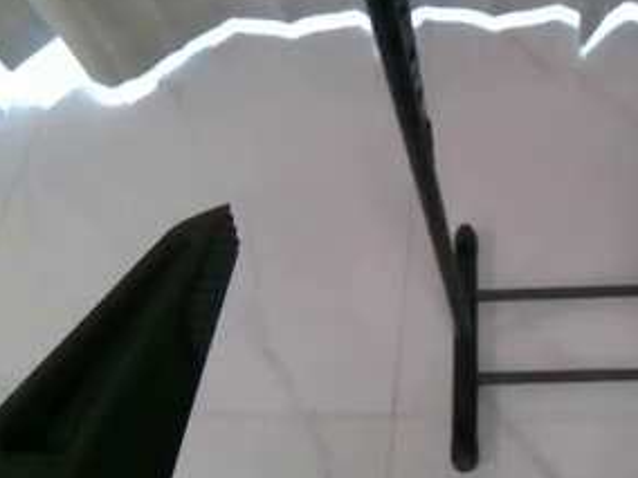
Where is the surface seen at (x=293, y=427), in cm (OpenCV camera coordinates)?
(-3.3, 28.9, 113.9)

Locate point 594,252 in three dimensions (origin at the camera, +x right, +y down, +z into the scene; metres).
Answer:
(0.462, 0.022, 1.165)

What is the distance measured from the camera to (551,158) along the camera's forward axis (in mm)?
1281

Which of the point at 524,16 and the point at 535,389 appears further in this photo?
the point at 524,16

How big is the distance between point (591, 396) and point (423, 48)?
786 mm

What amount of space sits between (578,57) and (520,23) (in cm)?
15.1

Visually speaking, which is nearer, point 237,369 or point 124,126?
point 237,369

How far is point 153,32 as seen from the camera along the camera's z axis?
1.546 metres

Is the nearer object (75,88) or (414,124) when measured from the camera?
(414,124)

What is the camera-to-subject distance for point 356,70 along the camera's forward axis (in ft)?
4.877

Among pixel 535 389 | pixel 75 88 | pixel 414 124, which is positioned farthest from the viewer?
pixel 75 88

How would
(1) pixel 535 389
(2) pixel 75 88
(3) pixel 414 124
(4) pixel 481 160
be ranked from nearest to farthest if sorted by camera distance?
(3) pixel 414 124, (1) pixel 535 389, (4) pixel 481 160, (2) pixel 75 88

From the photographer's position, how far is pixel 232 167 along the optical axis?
1.420 metres

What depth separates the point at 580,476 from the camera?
0.996 meters

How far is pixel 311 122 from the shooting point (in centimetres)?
144.0

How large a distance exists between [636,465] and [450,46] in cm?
89.1

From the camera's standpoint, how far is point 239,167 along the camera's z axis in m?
1.417

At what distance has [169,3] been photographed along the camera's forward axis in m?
1.514

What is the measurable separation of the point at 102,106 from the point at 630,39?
1.065m

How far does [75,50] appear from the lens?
1.504 m

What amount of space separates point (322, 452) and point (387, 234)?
1.262 feet

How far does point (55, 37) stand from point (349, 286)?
80.7 centimetres

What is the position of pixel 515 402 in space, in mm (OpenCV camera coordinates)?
(300, 250, 1072)
